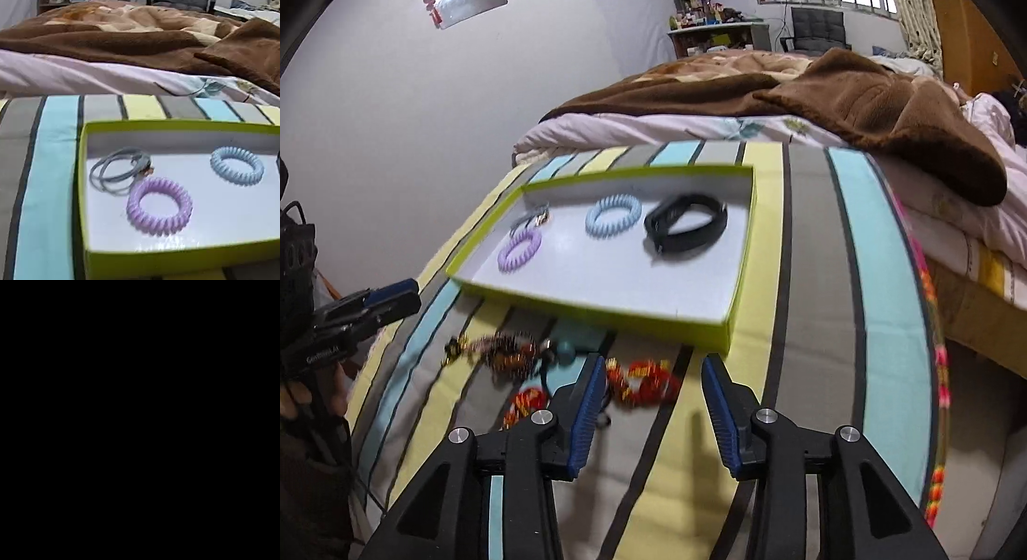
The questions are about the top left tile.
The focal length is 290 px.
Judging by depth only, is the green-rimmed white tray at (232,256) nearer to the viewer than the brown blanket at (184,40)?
yes
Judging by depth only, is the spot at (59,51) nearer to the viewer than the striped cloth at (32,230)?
no
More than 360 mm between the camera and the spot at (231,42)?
yes
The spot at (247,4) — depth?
Close to 2353 mm.
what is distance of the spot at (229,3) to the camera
Roughly 2398 mm.
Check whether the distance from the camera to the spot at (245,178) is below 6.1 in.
no
